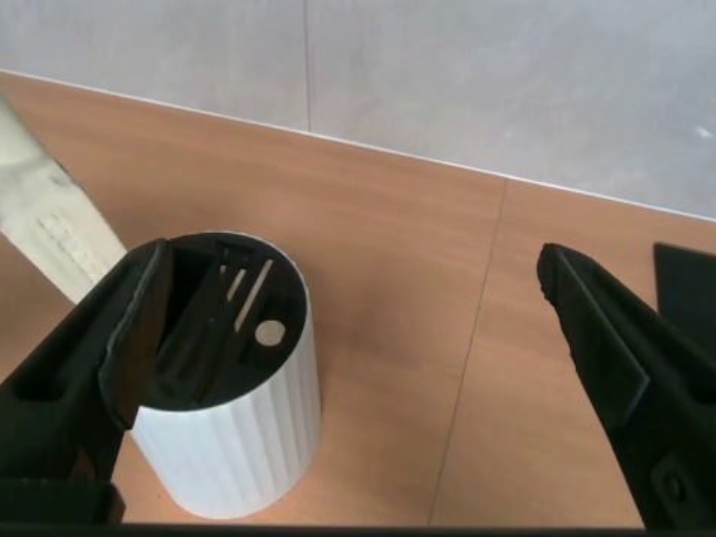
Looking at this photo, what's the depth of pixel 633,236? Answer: 0.652 meters.
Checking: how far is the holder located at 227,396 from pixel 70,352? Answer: 0.214 meters.
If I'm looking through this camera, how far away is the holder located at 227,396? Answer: 0.288 meters.
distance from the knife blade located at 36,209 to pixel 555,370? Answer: 0.501 meters.
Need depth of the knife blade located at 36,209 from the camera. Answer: 0.231 meters.
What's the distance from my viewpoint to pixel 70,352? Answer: 0.085 meters.
